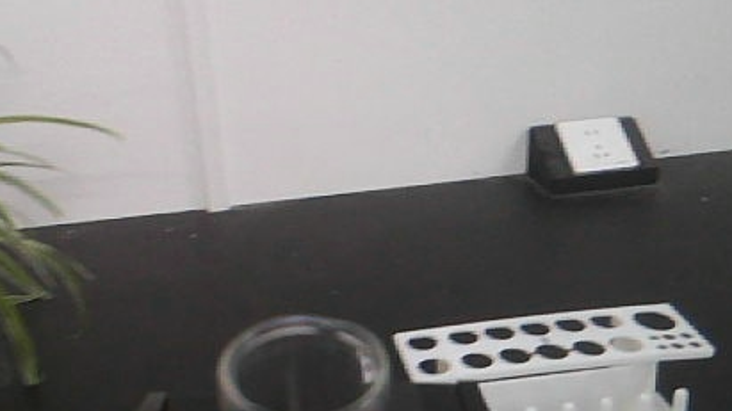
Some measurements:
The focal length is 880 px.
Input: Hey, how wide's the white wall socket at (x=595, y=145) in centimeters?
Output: approx. 8.6 centimetres
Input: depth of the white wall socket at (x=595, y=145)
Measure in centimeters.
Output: approx. 116.0 centimetres
